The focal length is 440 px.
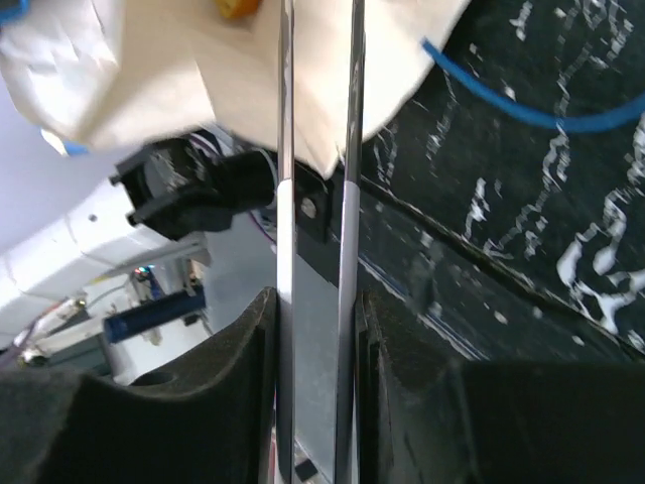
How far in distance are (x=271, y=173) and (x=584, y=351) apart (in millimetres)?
320

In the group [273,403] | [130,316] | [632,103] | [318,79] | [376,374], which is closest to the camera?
[376,374]

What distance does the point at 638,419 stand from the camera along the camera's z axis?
0.031 m

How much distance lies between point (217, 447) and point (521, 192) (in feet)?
0.749

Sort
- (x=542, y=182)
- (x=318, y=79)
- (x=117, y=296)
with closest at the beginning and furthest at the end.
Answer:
(x=542, y=182)
(x=318, y=79)
(x=117, y=296)

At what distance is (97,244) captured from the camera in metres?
0.387

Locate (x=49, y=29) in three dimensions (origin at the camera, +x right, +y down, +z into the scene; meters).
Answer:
(-0.129, -0.100, 0.213)

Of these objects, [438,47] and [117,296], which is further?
[117,296]

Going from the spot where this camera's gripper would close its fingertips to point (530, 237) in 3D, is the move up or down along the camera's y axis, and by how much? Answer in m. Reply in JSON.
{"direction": "up", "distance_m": 0.021}

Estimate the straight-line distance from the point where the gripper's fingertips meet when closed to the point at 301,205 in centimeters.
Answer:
30.8

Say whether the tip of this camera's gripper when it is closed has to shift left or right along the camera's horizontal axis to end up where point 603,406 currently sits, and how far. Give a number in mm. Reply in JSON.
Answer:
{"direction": "right", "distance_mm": 21}

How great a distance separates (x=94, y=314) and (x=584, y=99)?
142.1 centimetres

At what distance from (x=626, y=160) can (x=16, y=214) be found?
2.372 feet

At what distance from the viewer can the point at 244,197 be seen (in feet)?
1.420

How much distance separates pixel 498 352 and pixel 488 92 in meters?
0.170

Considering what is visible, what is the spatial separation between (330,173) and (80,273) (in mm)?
244

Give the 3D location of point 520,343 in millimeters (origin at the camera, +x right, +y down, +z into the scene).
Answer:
(128, 65, 273)

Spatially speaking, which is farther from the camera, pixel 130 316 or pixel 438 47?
pixel 130 316

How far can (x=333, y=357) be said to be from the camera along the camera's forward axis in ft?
1.660

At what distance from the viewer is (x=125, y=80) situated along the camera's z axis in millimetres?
238

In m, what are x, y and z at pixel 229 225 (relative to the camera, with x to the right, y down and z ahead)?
(-0.092, -0.016, 0.439)

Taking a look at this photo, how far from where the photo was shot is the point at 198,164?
1.319ft

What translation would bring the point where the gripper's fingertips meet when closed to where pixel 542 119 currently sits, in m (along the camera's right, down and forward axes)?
(0.114, -0.082, 0.070)

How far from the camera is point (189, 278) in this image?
3.091 ft

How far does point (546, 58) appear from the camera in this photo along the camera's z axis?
0.208 meters

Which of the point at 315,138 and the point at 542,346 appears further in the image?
the point at 315,138

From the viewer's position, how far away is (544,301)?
0.251m
